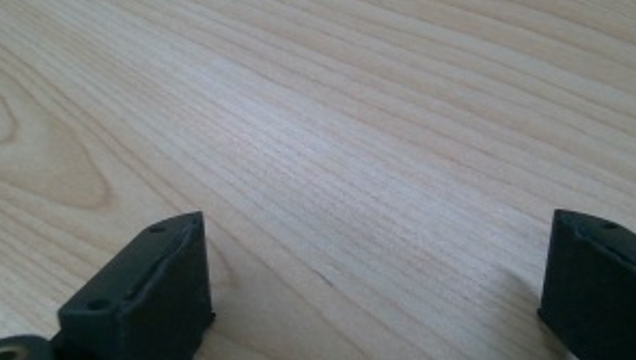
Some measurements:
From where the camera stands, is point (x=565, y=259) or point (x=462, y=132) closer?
Point (x=565, y=259).
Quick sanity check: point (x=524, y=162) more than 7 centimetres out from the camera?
Yes.
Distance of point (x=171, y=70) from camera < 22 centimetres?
Yes.
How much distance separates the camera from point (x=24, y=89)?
14.1 centimetres.
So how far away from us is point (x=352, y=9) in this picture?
15.7 centimetres.
